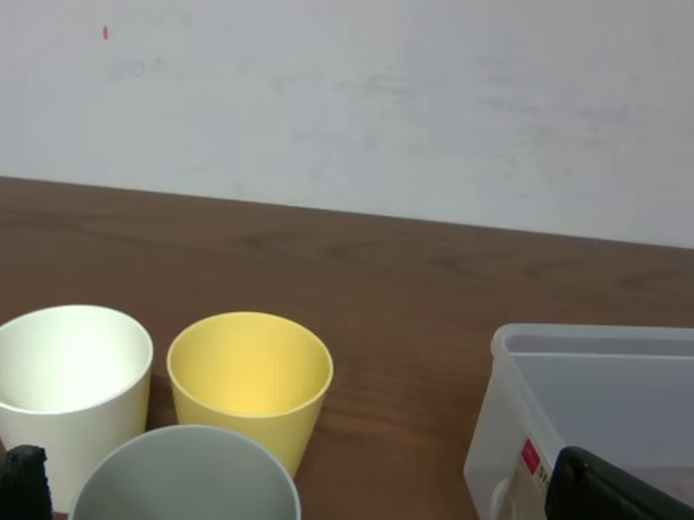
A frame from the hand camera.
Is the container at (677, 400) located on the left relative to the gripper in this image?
nope
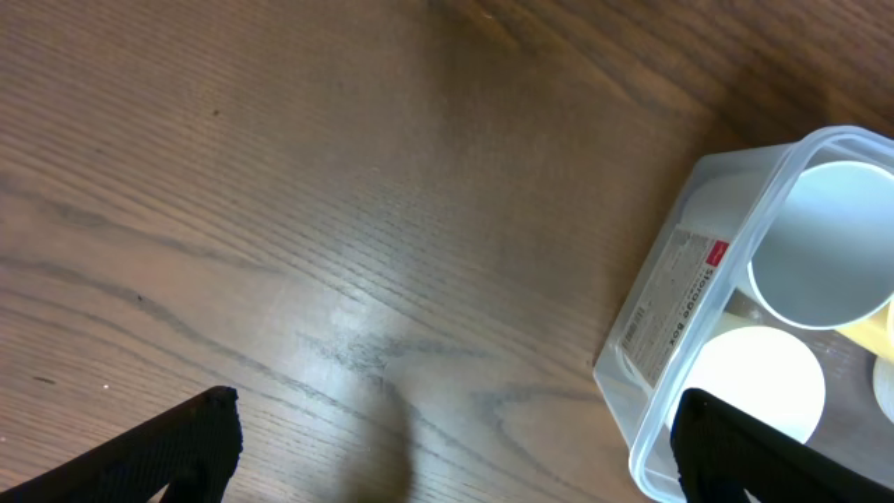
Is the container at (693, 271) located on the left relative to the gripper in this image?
nope
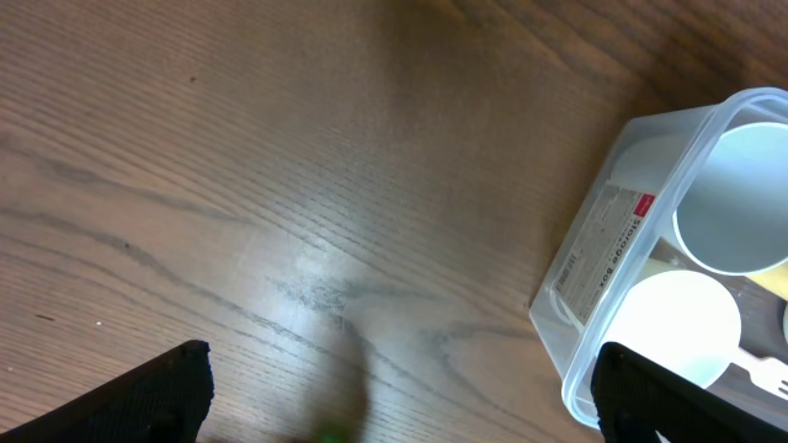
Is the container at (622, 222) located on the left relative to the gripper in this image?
nope
